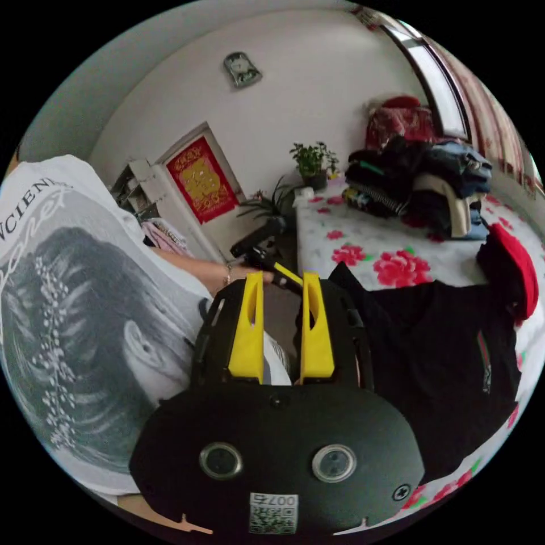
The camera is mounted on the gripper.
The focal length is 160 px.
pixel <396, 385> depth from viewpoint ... 284 millimetres
